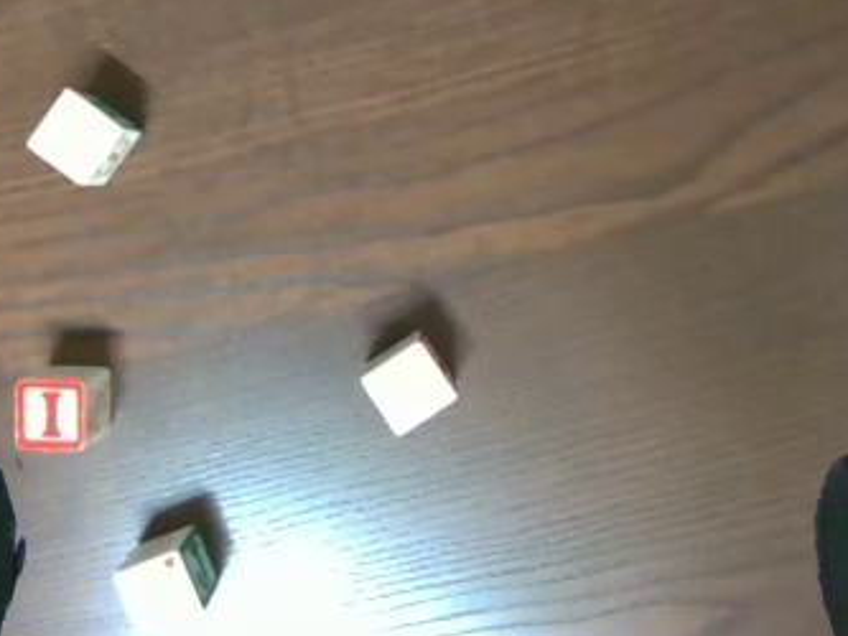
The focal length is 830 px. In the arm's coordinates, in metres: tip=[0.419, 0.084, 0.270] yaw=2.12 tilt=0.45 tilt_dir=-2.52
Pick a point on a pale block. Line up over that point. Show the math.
Pale block: at (406, 377)
Where the gripper would land: (427, 308)
Gap right in the image ≈ -0.008 m
Gap up in the image ≈ -0.027 m
Image right, in the arm's axes = (cos(yaw), sin(yaw)) = (cos(2.12), sin(2.12)) = (-0.522, 0.853)
Image up, in the arm's axes = (-sin(yaw), cos(yaw)) = (-0.853, -0.522)
Move = gap right × image right + gap up × image up = -0.008 × (-0.522, 0.853) + (-0.027) × (-0.853, -0.522) = (0.027, 0.007) m
New position = tip + move = (0.419, 0.084) + (0.027, 0.007) = (0.446, 0.091) m
Length of the move = √(0.027² + 0.007²) = 0.028 m
Already lined up (within 0.02 m)? 0.028 ≥ 0.02, so no
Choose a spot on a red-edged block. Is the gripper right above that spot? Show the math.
Red-edged block: at (49, 400)
Where the gripper would land: (427, 308)
Gap right in the image ≈ -0.159 m
Gap up in the image ≈ -0.038 m
Image right, in the arm's axes = (cos(yaw), sin(yaw)) = (cos(2.12), sin(2.12)) = (-0.522, 0.853)
Image up, in the arm's axes = (-sin(yaw), cos(yaw)) = (-0.853, -0.522)
Move = gap right × image right + gap up × image up = -0.159 × (-0.522, 0.853) + (-0.038) × (-0.853, -0.522) = (0.115, -0.116) m
New position = tip + move = (0.419, 0.084) + (0.115, -0.116) = (0.534, -0.032) m
Length of the move = √(0.115² + (-0.116)²) = 0.163 m
Lined up (within 0.02 m)? 0.163 ≥ 0.02, so no
